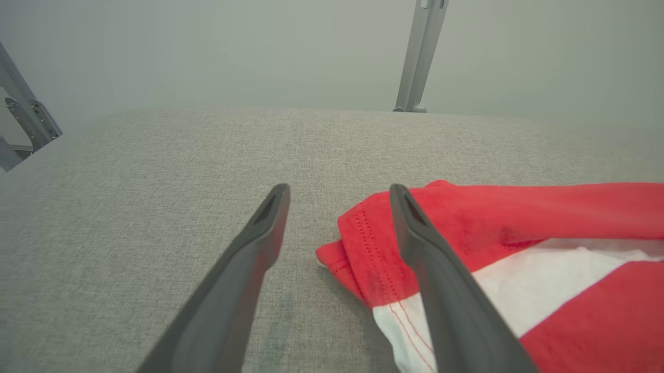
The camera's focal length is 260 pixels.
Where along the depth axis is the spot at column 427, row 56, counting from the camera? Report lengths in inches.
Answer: 23.6 inches
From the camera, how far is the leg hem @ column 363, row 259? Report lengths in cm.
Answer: 14.2 centimeters
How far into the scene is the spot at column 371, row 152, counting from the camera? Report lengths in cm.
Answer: 26.9 centimeters
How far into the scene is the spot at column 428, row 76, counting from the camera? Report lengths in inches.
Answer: 25.1 inches
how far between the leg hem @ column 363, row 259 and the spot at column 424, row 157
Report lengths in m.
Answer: 0.160 meters
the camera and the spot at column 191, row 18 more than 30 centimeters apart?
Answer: Yes
